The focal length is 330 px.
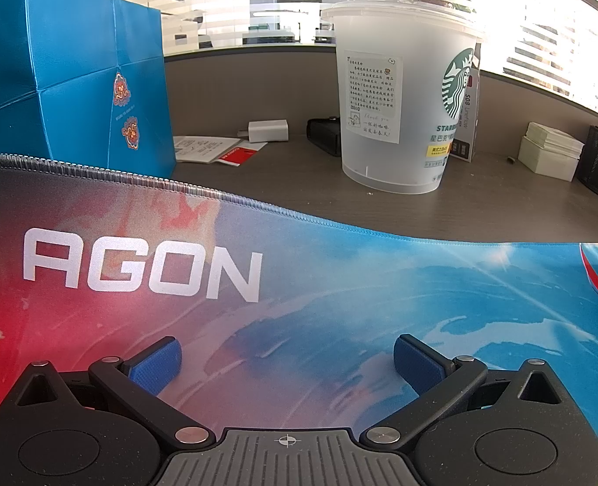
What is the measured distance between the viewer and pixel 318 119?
0.426 metres

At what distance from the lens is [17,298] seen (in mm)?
110

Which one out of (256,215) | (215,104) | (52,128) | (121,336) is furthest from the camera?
(215,104)

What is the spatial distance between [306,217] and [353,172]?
14.2cm

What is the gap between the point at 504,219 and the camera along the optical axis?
0.274 meters

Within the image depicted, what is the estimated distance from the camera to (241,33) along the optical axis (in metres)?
1.347

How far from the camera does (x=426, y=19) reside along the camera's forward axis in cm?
19.6

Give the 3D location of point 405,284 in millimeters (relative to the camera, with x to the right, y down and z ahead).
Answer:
(66, 25, 192)

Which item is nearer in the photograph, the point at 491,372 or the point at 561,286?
the point at 491,372

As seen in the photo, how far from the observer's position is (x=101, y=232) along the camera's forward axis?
12.5 centimetres

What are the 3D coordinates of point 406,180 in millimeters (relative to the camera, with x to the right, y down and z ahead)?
(102, -61, 296)

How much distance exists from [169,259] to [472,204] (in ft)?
0.927

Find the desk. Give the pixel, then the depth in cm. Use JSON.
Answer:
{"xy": [288, 176], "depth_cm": 32.8}

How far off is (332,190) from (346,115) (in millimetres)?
75

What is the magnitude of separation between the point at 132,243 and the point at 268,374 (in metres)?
0.089

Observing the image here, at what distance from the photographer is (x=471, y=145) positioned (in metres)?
0.377

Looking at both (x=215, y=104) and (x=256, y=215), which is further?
(x=215, y=104)

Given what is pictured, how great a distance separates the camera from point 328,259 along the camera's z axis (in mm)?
198
